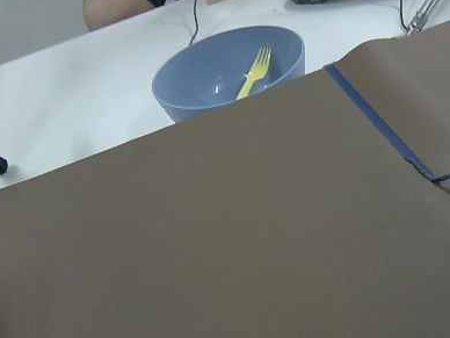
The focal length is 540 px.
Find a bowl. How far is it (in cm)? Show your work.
Pixel: (202, 78)
Endpoints: (155, 95), (301, 38)
Apparent size = √((301 - 155)² + (95 - 38)²) = 157 px
Actual size ≈ 19.4 cm
Distance from the camera = focal length · actual size / apparent size = 540 · 19.4 / 157 = 66.7 cm
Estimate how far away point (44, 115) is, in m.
0.902
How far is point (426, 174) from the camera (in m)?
0.432
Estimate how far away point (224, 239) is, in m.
0.438
